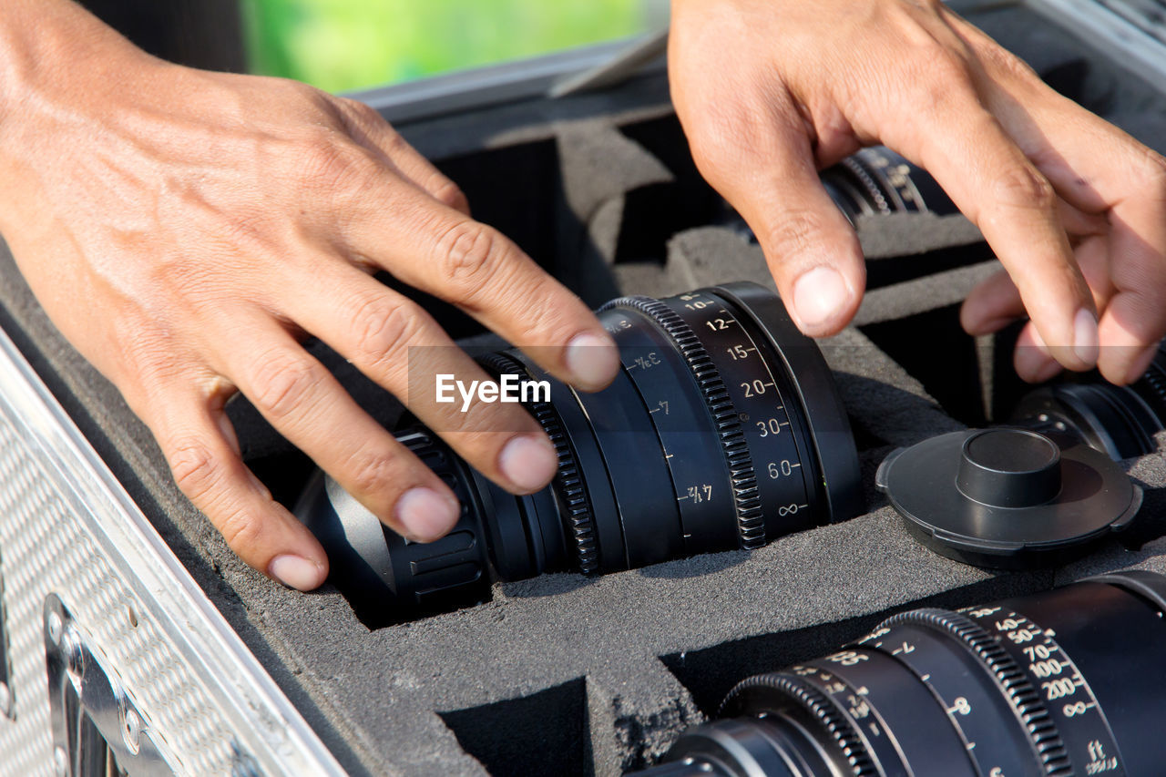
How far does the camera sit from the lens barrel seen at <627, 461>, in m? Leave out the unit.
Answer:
0.487
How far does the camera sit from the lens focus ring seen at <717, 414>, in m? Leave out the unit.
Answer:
0.494
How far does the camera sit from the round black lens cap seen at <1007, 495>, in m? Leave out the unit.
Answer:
0.484
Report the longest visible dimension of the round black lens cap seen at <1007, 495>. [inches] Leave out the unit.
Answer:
2.9
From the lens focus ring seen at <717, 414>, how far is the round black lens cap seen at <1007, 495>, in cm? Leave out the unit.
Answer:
8.4
